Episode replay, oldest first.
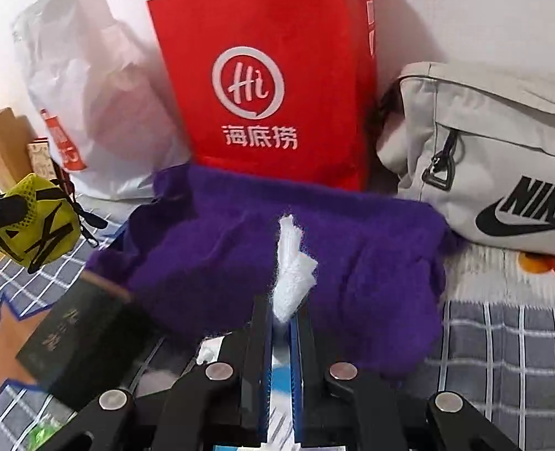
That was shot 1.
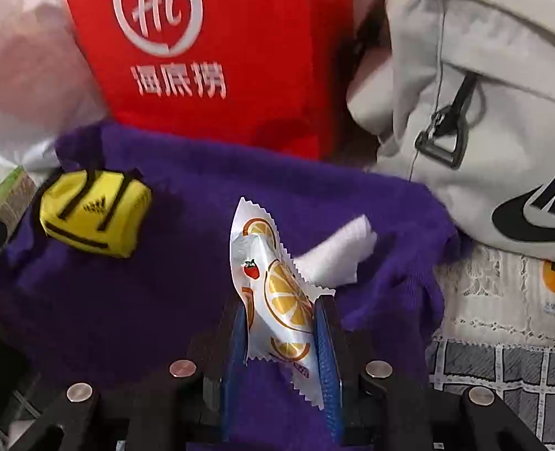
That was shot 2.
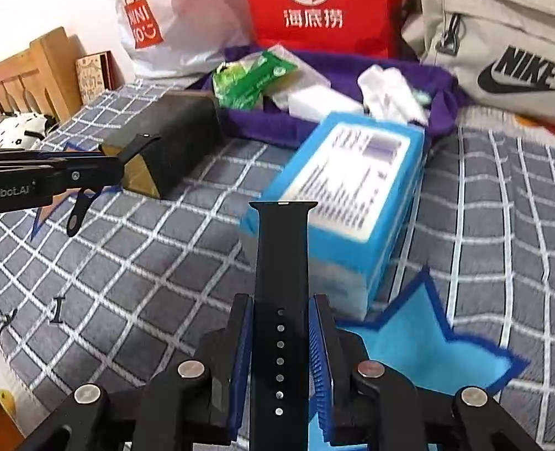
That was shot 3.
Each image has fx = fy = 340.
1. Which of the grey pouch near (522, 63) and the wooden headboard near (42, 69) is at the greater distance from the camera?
The wooden headboard is more distant.
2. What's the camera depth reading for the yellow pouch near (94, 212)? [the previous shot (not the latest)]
That's 25.0 cm.
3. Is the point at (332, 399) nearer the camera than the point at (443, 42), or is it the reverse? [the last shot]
The point at (332, 399).
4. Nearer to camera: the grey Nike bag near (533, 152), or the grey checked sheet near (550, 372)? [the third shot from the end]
Should be the grey checked sheet.
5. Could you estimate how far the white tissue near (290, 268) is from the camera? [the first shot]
Depth: 12.1 cm.
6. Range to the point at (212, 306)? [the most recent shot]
Around 23.7 cm.
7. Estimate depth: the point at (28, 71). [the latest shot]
Close to 88.8 cm.
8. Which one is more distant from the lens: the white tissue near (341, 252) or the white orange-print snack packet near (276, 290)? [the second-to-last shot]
It would be the white tissue.
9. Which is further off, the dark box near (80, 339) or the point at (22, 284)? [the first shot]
Looks like the point at (22, 284).
